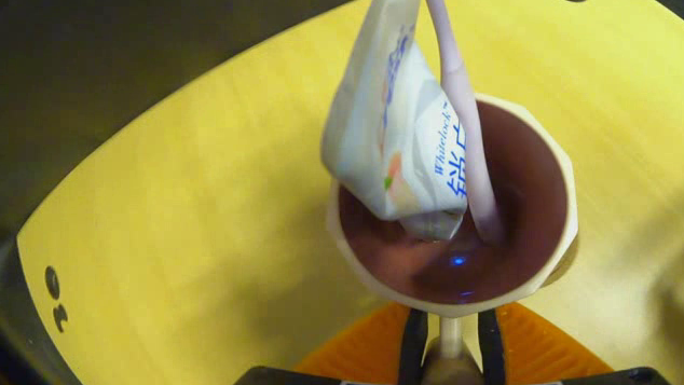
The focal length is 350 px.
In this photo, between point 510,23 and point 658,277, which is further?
point 510,23

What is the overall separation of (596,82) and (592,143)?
84mm

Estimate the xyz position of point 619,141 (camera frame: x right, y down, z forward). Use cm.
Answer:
(23.9, -4.5, 22.6)

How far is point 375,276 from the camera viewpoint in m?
0.10

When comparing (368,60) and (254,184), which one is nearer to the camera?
(368,60)

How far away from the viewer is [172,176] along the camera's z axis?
1.096 ft

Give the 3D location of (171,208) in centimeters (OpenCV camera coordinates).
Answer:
(-17.6, 2.4, 32.1)

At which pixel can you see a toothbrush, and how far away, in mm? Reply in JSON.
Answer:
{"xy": [460, 95], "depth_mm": 98}

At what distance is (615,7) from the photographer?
27.3 centimetres

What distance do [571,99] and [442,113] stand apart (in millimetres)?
261

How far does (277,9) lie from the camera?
0.997 ft

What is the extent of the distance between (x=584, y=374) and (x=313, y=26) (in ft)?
1.36

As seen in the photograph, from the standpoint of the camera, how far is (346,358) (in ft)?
0.33

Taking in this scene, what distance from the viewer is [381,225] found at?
12.4 cm

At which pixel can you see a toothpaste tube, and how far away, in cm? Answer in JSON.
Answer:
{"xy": [394, 125], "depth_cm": 7.9}

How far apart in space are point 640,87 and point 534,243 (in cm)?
28.6

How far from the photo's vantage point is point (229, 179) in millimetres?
315

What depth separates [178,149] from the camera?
34.3 cm

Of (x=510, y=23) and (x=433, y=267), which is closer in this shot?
(x=433, y=267)
